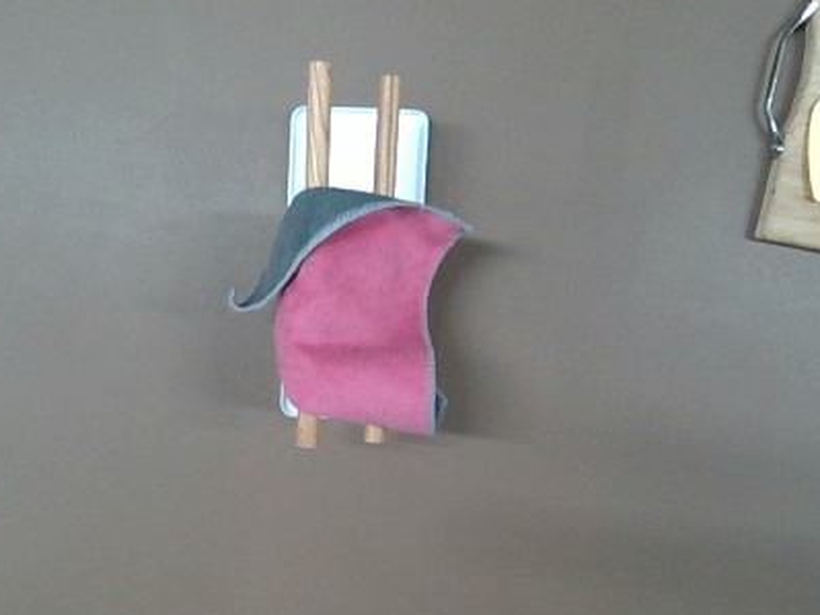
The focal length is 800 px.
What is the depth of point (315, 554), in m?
0.66
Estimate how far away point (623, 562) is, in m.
0.65
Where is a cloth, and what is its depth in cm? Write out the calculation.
Location: (354, 260)
Edge pixels: (327, 416), (364, 193)
Size in the image = sqrt((364 - 327)^2 + (416 - 193)^2) = 226 px
True size ≈ 14.1 cm
Distance from the camera = focal length * true size / size in the image = 800 * 14.1 / 226 = 49.9 cm
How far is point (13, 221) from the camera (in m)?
0.64
